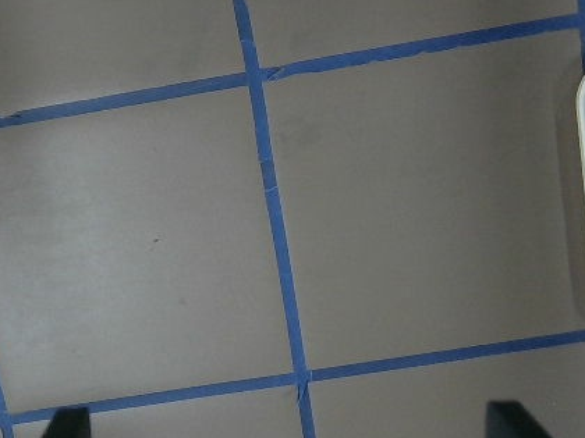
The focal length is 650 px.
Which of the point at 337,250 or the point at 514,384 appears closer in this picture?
the point at 337,250

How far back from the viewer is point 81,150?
18.51 inches

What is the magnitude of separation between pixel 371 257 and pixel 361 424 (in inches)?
5.54

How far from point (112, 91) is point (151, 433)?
0.28 m

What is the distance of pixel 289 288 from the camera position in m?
0.51

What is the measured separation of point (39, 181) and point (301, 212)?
0.653ft

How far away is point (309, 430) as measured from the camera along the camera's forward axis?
1.763 ft

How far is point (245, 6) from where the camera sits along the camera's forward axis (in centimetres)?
45.1

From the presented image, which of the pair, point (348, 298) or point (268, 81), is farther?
point (348, 298)

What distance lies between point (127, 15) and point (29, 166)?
0.13 metres

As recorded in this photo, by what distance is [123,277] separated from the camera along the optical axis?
1.629ft

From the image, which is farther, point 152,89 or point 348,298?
point 348,298

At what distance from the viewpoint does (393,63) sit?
0.47 m

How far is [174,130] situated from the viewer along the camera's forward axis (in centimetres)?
47.0

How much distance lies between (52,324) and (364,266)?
9.80 inches

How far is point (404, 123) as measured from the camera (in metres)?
0.48

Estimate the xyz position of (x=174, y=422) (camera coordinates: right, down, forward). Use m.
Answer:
(-0.096, 0.165, 0.530)

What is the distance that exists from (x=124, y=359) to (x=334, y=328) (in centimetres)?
16.9

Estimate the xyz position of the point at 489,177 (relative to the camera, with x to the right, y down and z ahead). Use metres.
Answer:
(0.145, -0.031, 0.492)

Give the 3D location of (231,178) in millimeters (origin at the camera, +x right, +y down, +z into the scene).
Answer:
(-45, -30, 482)

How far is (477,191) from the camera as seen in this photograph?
1.621 ft
